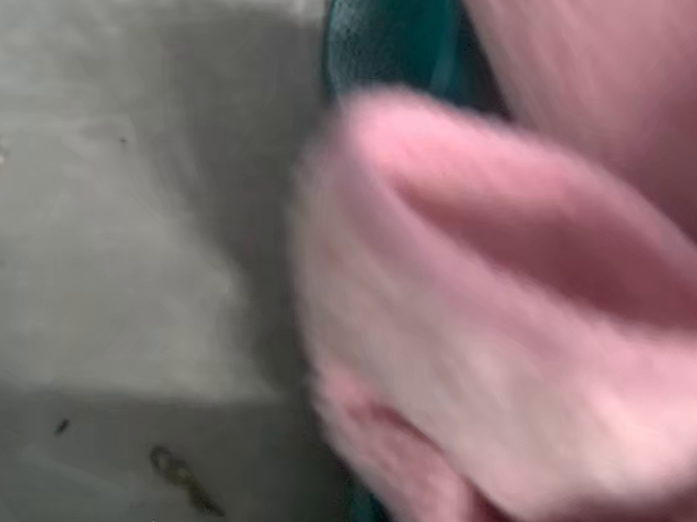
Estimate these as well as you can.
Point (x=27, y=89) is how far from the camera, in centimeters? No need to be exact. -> ~9 centimeters
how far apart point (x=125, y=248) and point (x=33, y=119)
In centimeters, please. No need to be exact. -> ~2 centimeters
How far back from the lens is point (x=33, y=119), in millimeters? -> ~91 millimeters
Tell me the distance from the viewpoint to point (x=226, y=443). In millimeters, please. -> ~107 millimeters
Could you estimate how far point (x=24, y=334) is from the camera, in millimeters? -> ~90 millimeters
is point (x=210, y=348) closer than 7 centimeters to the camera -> no
